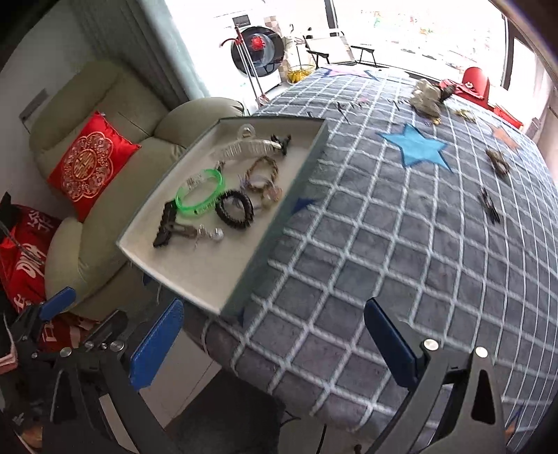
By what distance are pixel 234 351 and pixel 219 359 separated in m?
0.023

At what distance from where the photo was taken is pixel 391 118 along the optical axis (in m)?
0.299

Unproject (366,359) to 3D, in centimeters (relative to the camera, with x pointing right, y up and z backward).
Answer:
(7.9, -10.2, -14.9)

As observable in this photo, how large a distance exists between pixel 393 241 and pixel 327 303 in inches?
3.71

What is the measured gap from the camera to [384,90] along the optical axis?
366 mm

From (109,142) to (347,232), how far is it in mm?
961

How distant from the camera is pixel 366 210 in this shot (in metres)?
0.221

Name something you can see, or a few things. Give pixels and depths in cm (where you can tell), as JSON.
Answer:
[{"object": "small dark clip", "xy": [489, 210]}, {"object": "counter", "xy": [366, 279], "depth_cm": 18.5}]

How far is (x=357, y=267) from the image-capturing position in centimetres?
19.3

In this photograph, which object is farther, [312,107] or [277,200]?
[312,107]

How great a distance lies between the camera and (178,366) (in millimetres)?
694

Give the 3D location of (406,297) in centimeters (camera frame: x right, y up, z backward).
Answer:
(12.3, -5.4, -16.5)

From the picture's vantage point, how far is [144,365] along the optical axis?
0.207ft

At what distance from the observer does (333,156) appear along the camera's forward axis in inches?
10.79

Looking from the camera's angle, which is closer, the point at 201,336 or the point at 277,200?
the point at 201,336

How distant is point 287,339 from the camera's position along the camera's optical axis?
173mm

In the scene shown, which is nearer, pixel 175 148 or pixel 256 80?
pixel 175 148

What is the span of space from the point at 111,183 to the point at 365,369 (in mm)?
909
